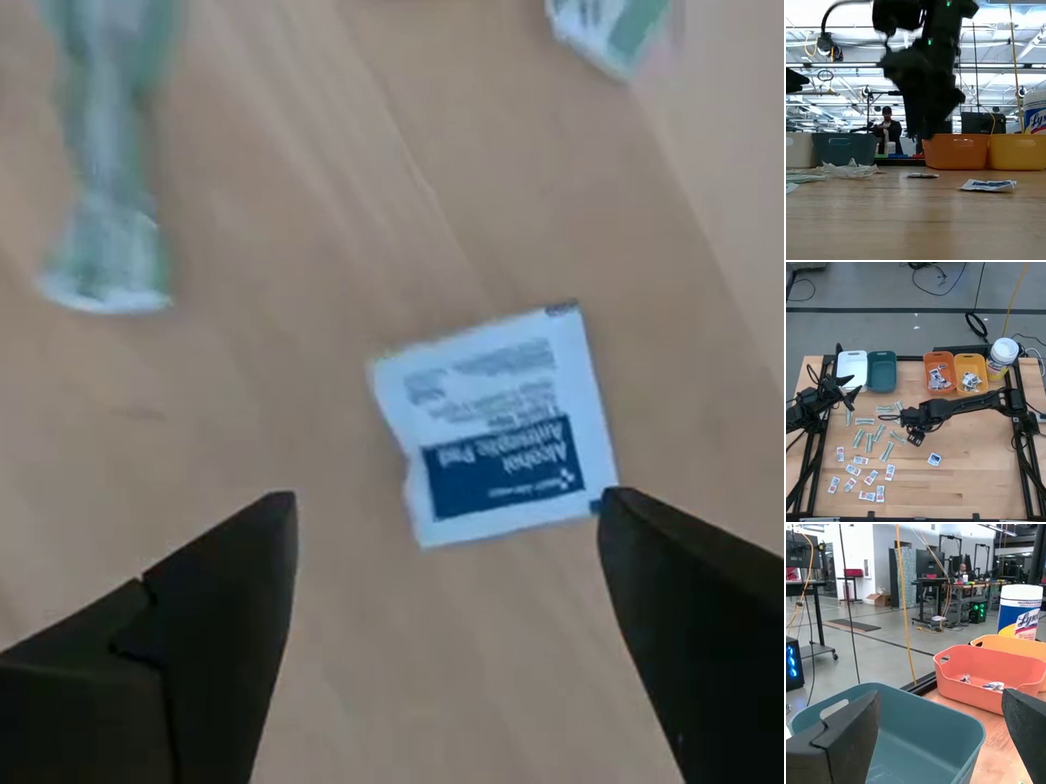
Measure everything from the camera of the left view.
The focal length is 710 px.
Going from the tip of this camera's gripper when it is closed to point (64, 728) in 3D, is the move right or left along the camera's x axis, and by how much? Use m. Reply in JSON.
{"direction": "left", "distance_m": 0.029}

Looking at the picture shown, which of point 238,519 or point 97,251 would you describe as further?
point 97,251

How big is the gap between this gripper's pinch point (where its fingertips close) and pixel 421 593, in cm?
6.5

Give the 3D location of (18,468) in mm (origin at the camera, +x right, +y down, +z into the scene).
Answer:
(-90, 19, 167)

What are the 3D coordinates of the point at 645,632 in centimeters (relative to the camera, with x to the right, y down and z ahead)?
(3.3, 3.1, 9.1)

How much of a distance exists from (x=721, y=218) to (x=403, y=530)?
0.10m

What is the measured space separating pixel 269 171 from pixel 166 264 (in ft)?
0.10

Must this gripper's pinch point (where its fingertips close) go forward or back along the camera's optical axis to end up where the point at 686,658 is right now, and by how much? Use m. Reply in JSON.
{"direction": "back", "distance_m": 0.028}

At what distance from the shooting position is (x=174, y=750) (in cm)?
6.0

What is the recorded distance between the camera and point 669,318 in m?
0.16

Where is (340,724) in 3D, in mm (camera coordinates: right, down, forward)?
(-13, 82, 172)

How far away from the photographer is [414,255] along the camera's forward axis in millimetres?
157

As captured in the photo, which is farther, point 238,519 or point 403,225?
point 403,225

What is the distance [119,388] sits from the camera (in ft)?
0.54

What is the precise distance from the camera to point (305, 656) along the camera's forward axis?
170 mm

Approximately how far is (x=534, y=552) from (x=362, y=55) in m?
0.12

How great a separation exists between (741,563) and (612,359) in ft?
0.28

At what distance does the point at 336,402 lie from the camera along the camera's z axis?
0.16m

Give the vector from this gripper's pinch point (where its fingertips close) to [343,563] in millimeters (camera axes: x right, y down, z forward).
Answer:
(-20, 21, 58)

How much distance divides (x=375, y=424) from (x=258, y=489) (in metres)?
0.03

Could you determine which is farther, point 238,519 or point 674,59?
point 674,59

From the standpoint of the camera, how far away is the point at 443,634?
168mm

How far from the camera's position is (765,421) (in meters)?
0.16

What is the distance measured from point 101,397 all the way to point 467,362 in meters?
0.09

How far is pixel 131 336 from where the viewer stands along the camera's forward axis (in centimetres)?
16.1
